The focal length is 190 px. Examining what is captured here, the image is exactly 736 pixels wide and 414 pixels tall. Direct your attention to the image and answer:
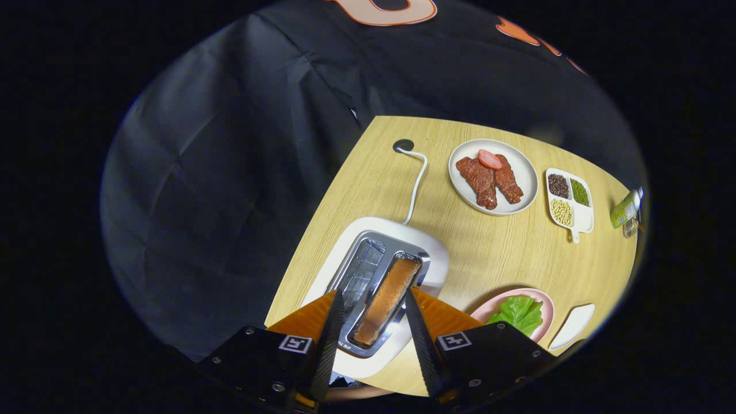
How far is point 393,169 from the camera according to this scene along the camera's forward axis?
17.78 inches

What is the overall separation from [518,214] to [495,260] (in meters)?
0.12

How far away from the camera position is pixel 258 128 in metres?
0.54

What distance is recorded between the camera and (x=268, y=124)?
1.869 ft

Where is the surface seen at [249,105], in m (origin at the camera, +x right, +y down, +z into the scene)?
(-0.447, -0.449, 0.452)

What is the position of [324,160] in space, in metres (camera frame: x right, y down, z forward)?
(-0.234, -0.294, 0.843)

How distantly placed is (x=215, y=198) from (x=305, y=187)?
0.44 m

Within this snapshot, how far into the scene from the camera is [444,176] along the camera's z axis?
397 mm

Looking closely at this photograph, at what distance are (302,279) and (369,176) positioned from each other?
328mm

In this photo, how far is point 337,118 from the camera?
74.7cm

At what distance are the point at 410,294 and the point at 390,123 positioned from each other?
0.58m

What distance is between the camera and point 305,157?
2.532ft

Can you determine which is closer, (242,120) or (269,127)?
(242,120)

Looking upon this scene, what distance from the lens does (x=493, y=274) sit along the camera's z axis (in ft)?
0.90

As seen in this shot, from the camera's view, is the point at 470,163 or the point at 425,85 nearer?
the point at 470,163

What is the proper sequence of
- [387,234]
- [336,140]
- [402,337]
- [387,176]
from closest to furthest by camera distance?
[402,337]
[387,234]
[387,176]
[336,140]

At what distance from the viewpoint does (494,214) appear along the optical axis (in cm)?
31.0
